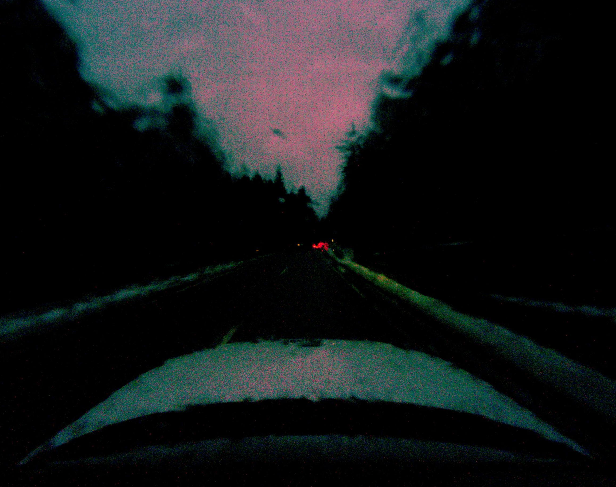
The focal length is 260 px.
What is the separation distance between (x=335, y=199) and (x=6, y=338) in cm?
6327

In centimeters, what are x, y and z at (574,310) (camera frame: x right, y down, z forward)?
(302, 74, 306)

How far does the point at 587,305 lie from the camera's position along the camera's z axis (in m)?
3.08

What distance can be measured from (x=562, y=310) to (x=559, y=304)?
3.8 inches

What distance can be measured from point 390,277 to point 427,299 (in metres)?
3.29

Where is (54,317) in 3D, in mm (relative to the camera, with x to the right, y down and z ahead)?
(-6076, 1734, 6004)

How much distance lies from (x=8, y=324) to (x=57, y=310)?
135 centimetres

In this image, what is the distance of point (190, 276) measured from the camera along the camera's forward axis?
1427 centimetres

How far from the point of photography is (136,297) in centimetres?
801

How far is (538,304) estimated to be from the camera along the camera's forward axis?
355 cm

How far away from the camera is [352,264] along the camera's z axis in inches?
625

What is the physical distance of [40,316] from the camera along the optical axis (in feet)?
21.1

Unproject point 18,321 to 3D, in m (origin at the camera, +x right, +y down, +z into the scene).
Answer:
(-6.91, 1.81, 5.94)

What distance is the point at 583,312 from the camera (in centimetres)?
295

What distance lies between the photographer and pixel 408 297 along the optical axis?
6560 millimetres

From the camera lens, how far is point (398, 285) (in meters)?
8.21

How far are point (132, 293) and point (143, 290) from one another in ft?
5.73
